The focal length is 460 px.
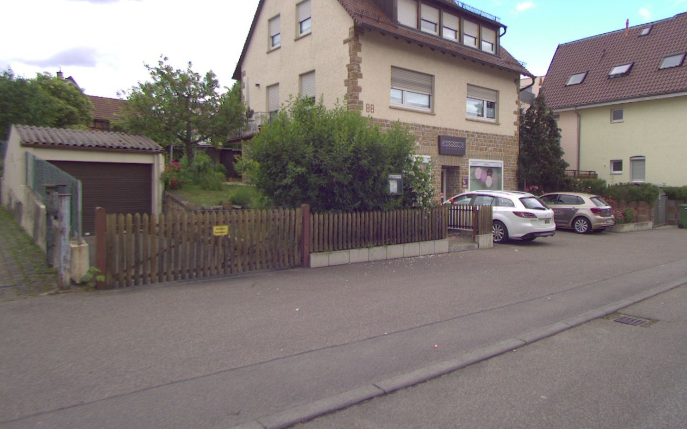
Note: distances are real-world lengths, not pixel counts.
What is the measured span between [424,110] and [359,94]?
3.16 m

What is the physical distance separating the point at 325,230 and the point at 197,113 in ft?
39.7

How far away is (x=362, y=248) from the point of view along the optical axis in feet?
30.1

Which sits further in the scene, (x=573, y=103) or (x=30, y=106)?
(x=573, y=103)

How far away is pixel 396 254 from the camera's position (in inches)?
383

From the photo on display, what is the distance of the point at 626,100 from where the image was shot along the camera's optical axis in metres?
26.2

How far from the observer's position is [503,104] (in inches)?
808

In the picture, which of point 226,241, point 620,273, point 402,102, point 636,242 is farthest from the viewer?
point 402,102

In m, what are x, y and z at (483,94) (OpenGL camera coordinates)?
(6.17, 5.07, -19.78)

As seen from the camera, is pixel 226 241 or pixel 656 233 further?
pixel 656 233

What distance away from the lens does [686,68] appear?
80.1 ft

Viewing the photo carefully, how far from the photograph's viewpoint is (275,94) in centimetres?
1967

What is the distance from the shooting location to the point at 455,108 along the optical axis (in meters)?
18.5

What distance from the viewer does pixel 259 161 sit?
951cm

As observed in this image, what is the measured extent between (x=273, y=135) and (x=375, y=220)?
2.61 meters

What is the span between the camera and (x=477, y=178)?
19.8m

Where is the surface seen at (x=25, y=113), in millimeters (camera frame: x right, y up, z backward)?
(-14756, 4530, -21782)

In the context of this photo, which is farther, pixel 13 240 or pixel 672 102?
pixel 672 102

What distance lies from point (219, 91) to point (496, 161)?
12.2 meters

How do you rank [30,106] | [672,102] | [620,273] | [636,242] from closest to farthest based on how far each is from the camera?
[620,273] → [636,242] → [30,106] → [672,102]

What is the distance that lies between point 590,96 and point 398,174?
2383 centimetres

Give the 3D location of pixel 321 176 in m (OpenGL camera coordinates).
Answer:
(-0.41, 0.72, -8.89)

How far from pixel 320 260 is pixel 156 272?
2.80 metres
